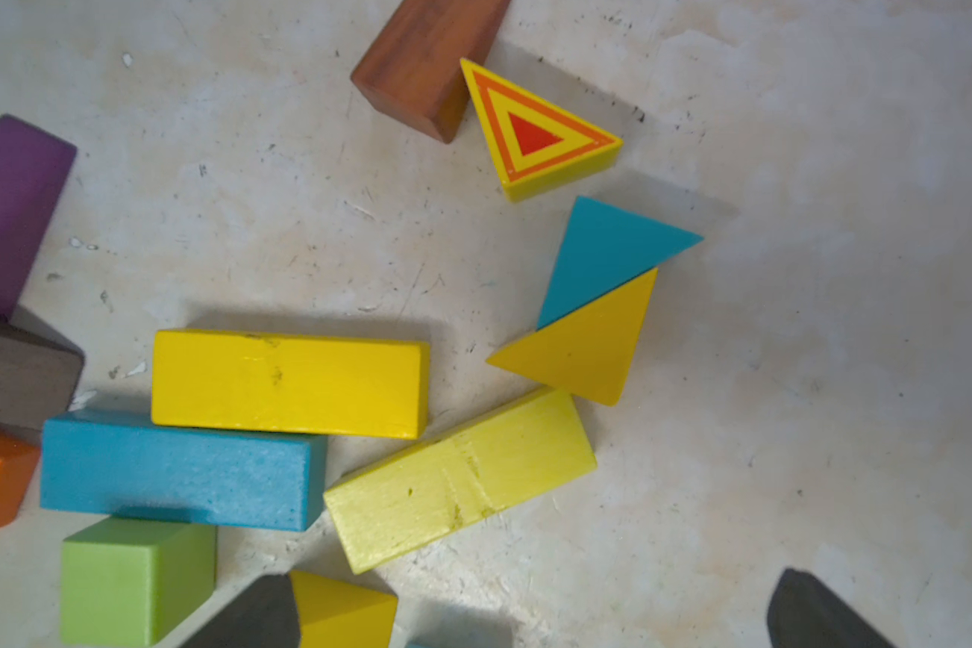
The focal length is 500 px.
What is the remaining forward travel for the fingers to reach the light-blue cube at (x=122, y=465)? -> For the fingertips to be even with the light-blue cube at (x=122, y=465), the arm must advance 2.5 inches.
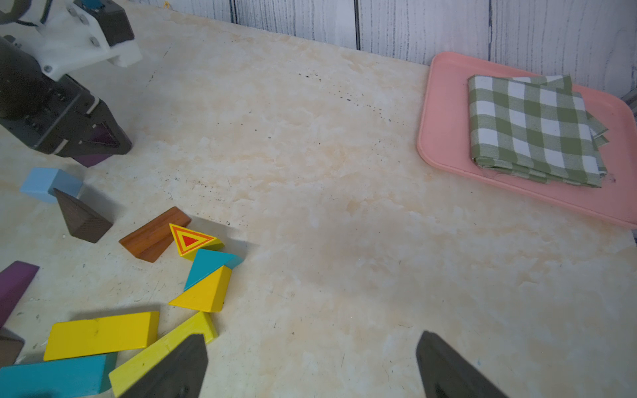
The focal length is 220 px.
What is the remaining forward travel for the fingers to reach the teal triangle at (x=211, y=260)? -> For the fingertips to be even with the teal triangle at (x=211, y=260), the arm must advance 4.5 inches.
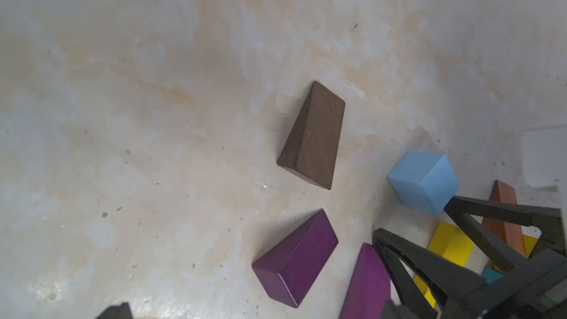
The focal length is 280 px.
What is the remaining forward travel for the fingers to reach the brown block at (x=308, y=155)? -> For the fingertips to be even with the brown block at (x=308, y=155), the arm must advance 3.5 inches.
